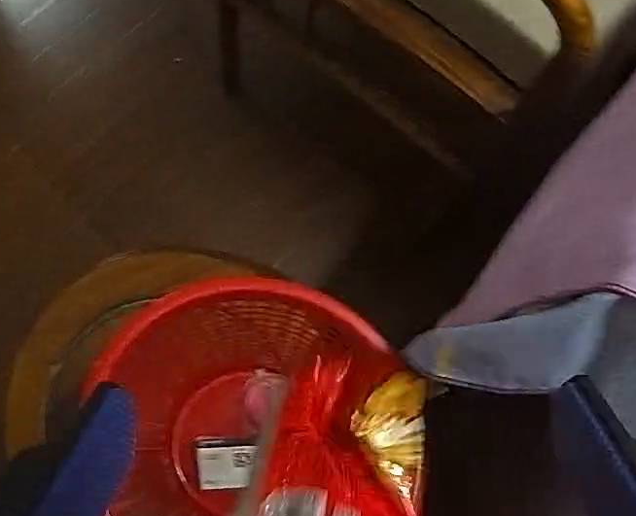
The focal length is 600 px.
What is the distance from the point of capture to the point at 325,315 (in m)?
0.377

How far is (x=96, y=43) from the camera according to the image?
109.9 cm

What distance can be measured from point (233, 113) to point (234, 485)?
72.6cm

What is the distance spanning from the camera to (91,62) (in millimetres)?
1079

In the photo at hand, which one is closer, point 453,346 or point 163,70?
point 453,346

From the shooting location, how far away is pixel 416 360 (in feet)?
0.926

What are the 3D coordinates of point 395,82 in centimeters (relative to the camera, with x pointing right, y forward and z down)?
(9.4, 70.7, -21.5)

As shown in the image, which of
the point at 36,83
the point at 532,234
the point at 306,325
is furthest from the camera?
the point at 36,83

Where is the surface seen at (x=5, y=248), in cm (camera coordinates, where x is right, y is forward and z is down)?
(-53.9, 93.4, -1.1)

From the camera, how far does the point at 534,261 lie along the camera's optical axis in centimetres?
29.5

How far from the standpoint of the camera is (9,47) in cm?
109.5

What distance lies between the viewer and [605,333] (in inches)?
8.04

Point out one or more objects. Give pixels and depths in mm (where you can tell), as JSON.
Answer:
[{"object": "red basket", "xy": [169, 344], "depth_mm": 403}, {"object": "red snack bag", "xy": [335, 461]}]

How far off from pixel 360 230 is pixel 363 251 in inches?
1.40

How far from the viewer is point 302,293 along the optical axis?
0.370 meters

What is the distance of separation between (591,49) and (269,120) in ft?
2.197

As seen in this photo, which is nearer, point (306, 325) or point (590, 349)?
point (590, 349)

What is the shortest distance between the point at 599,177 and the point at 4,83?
1.138 meters
